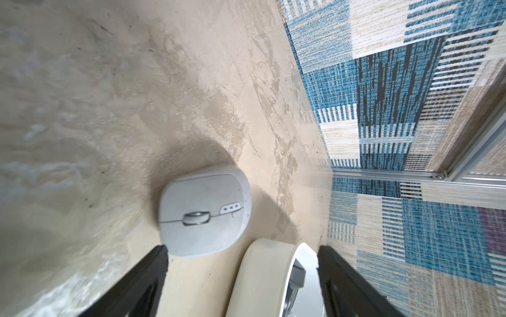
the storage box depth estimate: 0.184 m
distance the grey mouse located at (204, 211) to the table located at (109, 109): 0.083 m
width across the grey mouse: 0.073 m
